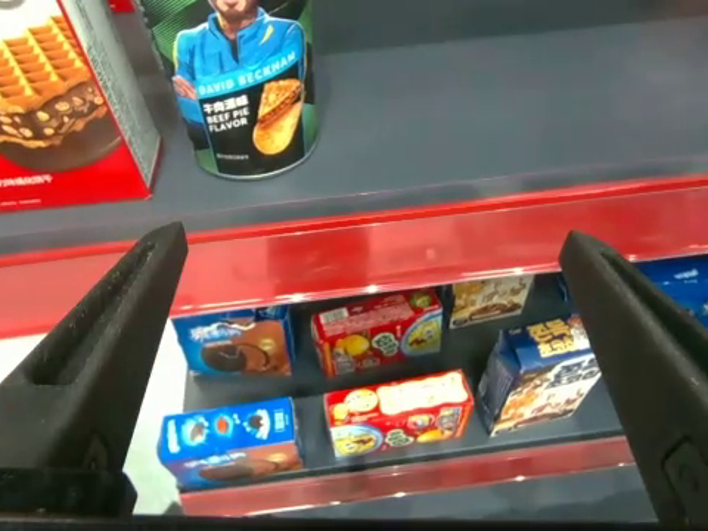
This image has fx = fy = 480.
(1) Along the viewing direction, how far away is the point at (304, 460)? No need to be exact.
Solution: About 53 centimeters.
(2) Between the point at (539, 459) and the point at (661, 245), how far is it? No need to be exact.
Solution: About 40 centimeters.
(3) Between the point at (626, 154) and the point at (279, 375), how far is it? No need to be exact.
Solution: About 48 centimeters.
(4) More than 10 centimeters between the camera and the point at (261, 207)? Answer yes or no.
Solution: Yes.
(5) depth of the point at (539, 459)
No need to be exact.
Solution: About 56 centimeters.
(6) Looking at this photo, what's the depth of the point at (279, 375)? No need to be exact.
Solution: About 61 centimeters.
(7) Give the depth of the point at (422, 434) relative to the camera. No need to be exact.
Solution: About 53 centimeters.
